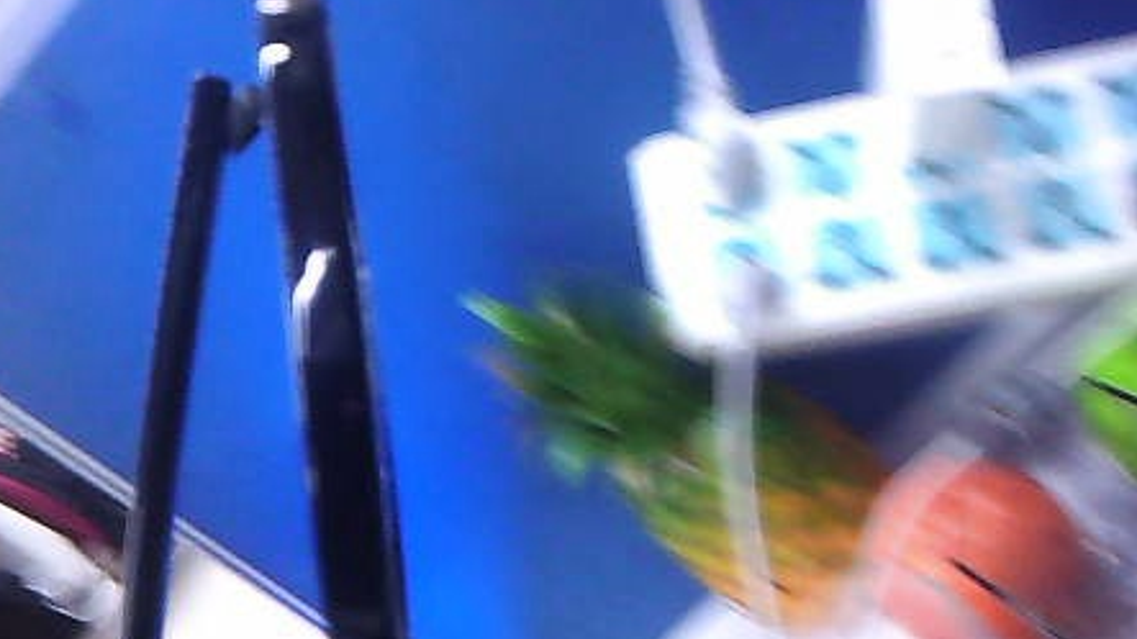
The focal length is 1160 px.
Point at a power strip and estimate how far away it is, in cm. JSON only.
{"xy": [912, 211], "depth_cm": 48.3}
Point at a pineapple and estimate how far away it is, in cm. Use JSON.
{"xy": [622, 404], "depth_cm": 50.1}
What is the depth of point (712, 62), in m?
0.53
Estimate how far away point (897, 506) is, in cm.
44.4
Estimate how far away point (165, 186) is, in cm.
52.2
